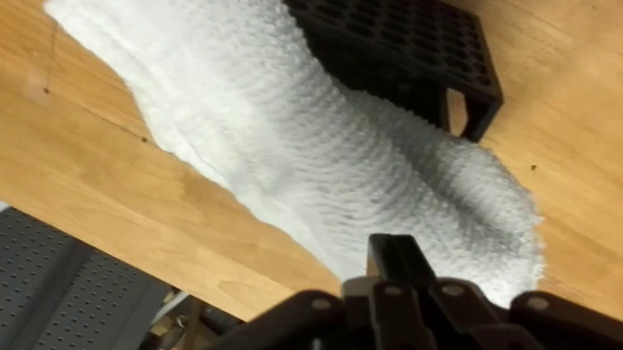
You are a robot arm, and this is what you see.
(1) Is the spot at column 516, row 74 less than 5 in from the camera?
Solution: no
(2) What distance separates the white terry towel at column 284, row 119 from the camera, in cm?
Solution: 19.8 cm
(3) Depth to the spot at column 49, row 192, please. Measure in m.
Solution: 0.482 m
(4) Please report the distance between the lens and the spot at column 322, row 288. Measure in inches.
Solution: 18.9 in
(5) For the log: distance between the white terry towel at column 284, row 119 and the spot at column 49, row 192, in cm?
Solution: 37.3 cm
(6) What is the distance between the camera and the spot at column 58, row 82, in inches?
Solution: 16.4 in
